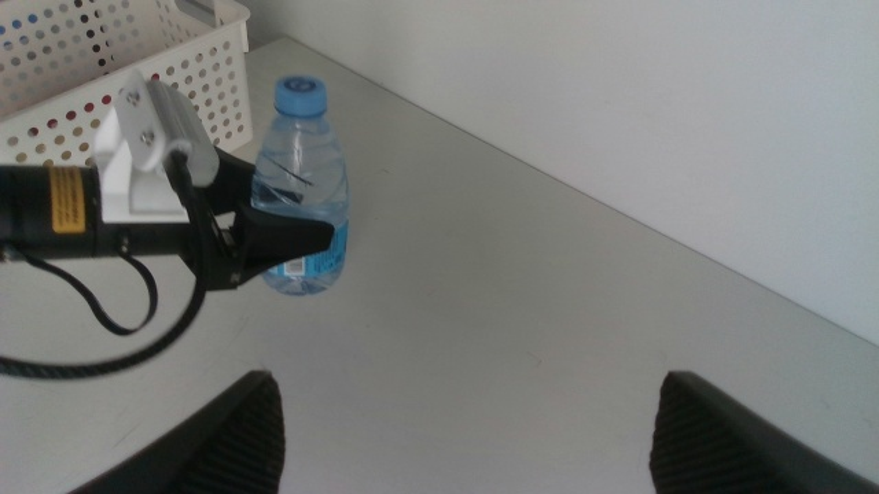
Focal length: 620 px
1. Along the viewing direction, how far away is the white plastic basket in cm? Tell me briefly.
The white plastic basket appears at a camera distance of 64.8 cm.
